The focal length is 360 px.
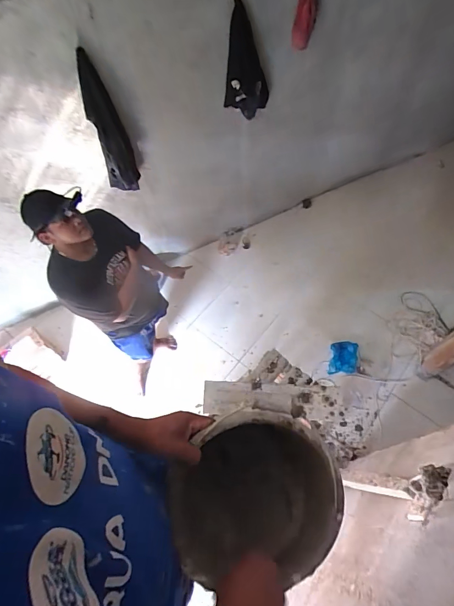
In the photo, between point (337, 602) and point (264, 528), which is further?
point (337, 602)

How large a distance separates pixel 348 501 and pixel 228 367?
1.07 meters

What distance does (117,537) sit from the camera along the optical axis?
0.31 m

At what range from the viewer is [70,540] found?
248 mm

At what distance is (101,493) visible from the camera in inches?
12.45

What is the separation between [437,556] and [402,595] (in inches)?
4.45

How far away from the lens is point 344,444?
7.110ft

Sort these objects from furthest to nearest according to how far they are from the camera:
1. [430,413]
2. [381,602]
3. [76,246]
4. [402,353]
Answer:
[402,353] → [430,413] → [76,246] → [381,602]

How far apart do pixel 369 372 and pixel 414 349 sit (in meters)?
0.35

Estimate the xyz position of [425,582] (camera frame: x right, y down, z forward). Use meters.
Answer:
(0.399, 0.563, 0.729)

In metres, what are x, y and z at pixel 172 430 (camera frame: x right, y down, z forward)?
(-0.078, 0.182, 0.519)

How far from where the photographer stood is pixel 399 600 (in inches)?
29.98

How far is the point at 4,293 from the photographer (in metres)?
2.10

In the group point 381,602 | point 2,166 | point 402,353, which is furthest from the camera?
point 402,353

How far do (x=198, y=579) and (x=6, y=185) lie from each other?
1.76 meters

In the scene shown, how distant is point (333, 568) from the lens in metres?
1.23

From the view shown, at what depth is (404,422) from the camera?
215.5 cm

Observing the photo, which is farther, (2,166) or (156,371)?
(156,371)

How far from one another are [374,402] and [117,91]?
2.20 meters

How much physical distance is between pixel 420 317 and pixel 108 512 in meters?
2.53

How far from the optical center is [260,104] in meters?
1.91

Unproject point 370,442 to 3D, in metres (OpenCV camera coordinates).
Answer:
(0.852, 0.826, 2.145)

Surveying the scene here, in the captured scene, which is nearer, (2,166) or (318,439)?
(318,439)
